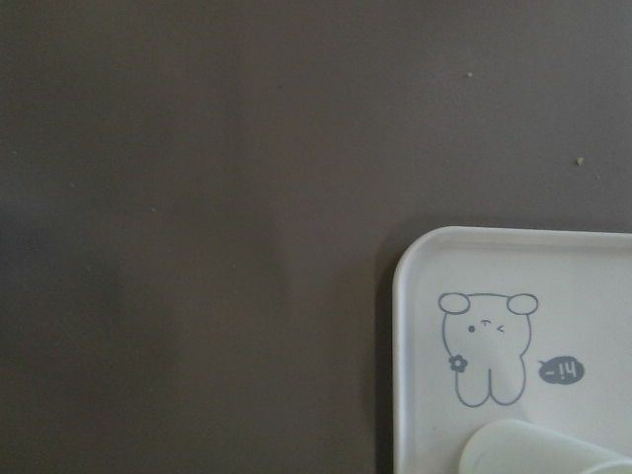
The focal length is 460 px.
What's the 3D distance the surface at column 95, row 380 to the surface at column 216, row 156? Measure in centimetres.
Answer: 13.0
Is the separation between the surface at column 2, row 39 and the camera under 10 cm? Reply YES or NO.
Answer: NO
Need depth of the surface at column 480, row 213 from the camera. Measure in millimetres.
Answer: 266
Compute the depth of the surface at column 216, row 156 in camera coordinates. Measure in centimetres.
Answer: 24.6
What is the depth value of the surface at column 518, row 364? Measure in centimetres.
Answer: 26.3
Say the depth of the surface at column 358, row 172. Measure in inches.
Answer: 10.1
